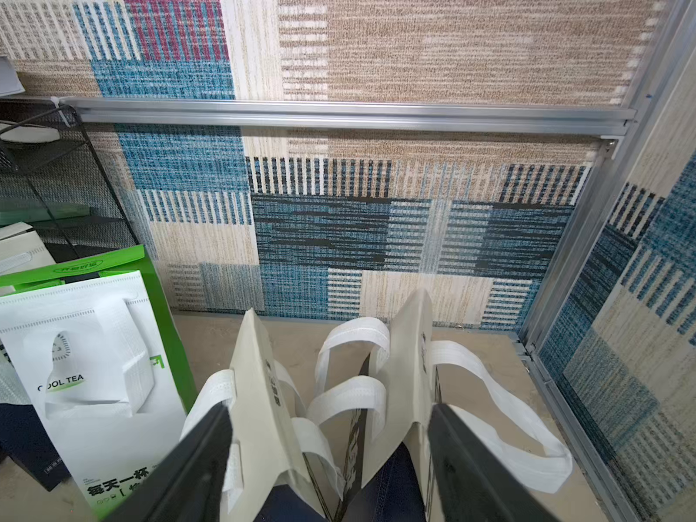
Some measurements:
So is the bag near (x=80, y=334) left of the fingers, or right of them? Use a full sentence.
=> To grasp the bag near (x=80, y=334), the jaws have to slide left.
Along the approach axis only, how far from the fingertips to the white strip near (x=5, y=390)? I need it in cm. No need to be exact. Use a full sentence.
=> The approach-axis offset between the TCP and the white strip near (x=5, y=390) is 15 cm.
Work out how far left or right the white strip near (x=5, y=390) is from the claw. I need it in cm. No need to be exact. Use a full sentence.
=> With respect to the gripper tips, the lateral displacement of the white strip near (x=5, y=390) is 34 cm to the left.
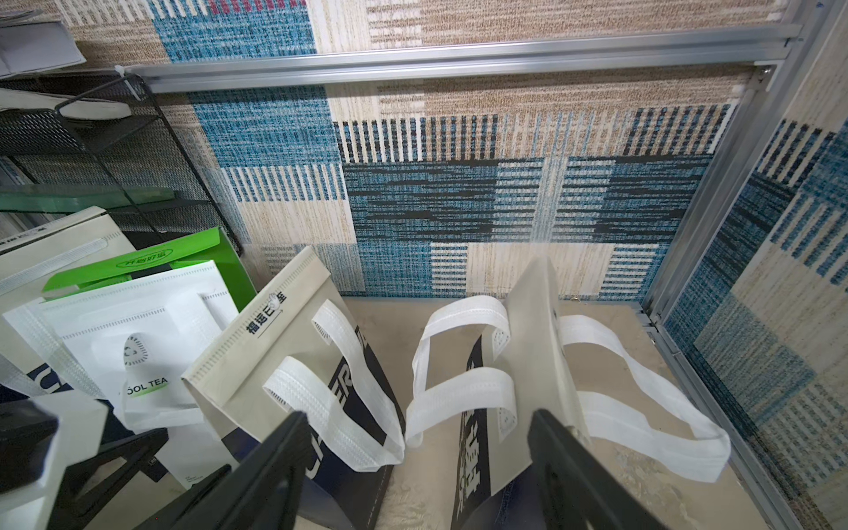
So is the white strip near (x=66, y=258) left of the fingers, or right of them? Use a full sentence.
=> To grasp the white strip near (x=66, y=258), the jaws have to slide left.
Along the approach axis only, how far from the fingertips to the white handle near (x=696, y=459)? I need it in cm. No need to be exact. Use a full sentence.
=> The approach-axis offset between the TCP and the white handle near (x=696, y=459) is 6 cm.
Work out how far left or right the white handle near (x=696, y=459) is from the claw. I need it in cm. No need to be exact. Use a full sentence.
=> With respect to the gripper tips, the lateral displacement of the white handle near (x=696, y=459) is 18 cm to the right.
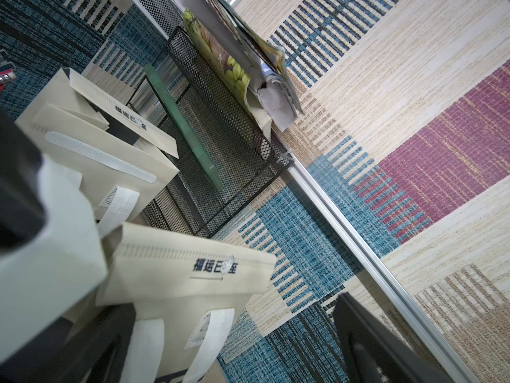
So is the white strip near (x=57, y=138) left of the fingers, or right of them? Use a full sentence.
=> To grasp the white strip near (x=57, y=138), the jaws have to slide left.
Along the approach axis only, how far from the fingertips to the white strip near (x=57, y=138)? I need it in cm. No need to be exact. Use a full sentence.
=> The approach-axis offset between the TCP and the white strip near (x=57, y=138) is 9 cm.
